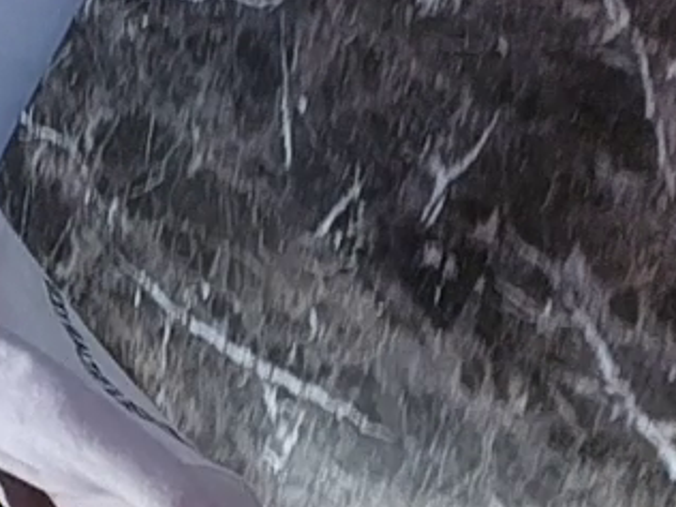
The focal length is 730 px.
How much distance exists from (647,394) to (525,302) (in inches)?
3.04

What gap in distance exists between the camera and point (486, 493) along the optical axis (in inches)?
13.55

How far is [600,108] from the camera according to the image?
352 mm

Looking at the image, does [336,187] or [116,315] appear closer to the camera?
[336,187]

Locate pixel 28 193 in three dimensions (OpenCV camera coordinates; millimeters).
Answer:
(-297, -57, 660)

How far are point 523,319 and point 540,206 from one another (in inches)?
2.23

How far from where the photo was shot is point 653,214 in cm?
32.6

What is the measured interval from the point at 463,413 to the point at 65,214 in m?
0.409

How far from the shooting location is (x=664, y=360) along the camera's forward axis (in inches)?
12.19

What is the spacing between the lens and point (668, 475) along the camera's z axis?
0.296m

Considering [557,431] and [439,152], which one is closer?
[557,431]

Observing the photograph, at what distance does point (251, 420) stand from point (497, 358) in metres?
0.161

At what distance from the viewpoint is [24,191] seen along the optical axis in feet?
2.180

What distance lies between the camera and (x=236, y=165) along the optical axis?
1.623 feet

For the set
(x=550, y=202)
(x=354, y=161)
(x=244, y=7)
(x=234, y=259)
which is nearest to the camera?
(x=550, y=202)

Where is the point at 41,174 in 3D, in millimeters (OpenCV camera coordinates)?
(-278, -75, 649)

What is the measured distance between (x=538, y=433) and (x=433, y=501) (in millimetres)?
65

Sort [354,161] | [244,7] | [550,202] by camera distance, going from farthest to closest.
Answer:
[244,7] > [354,161] > [550,202]

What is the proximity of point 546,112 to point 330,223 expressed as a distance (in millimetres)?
144

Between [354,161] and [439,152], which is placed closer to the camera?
[439,152]

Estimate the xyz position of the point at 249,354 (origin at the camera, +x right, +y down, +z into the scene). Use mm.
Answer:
(-55, 63, 452)

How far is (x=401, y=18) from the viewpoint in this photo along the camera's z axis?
43.8 centimetres

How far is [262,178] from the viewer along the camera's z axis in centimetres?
47.8
